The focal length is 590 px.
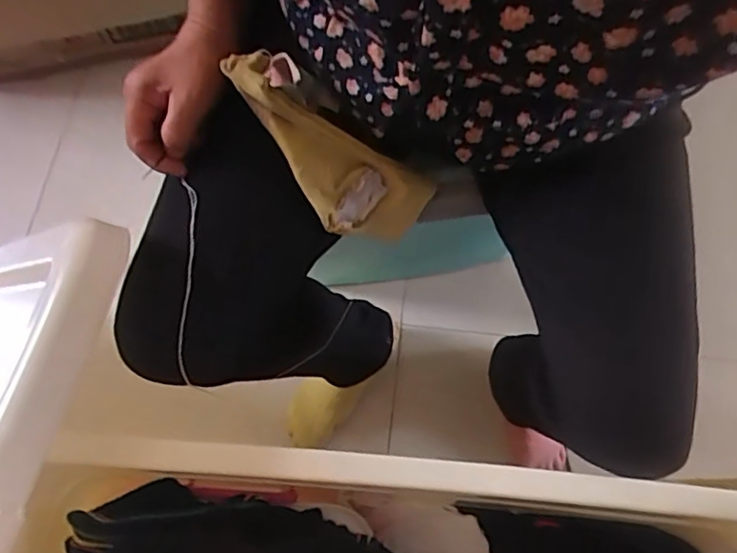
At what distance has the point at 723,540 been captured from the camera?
1.671 feet

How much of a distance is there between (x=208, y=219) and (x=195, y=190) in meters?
0.025

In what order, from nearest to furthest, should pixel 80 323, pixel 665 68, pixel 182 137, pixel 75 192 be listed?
1. pixel 665 68
2. pixel 80 323
3. pixel 182 137
4. pixel 75 192

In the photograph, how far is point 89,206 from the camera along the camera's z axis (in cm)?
100.1

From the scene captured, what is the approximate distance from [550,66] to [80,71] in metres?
0.967

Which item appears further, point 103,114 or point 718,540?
point 103,114

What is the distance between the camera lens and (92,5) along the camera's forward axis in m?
1.249

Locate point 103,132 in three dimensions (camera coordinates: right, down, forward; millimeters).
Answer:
(-453, -248, 1050)

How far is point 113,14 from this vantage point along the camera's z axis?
4.163 ft

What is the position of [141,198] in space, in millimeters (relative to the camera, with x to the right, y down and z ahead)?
(-400, -137, 1078)

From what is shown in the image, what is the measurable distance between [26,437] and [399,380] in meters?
0.554

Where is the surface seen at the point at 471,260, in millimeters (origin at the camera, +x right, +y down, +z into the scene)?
(154, -23, 875)

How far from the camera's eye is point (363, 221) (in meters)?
0.519

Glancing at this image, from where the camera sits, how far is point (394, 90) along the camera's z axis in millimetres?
378

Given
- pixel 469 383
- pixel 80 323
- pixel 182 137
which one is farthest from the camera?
pixel 469 383

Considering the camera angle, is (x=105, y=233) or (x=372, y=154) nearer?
(x=105, y=233)

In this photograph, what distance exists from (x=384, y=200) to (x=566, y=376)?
216 millimetres

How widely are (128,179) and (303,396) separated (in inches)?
20.96

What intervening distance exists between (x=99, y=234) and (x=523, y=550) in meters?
0.499

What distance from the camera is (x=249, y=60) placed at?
446 millimetres

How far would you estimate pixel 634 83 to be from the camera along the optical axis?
0.303m

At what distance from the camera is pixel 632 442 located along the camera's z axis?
0.450 meters

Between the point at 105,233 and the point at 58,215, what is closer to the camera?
the point at 105,233
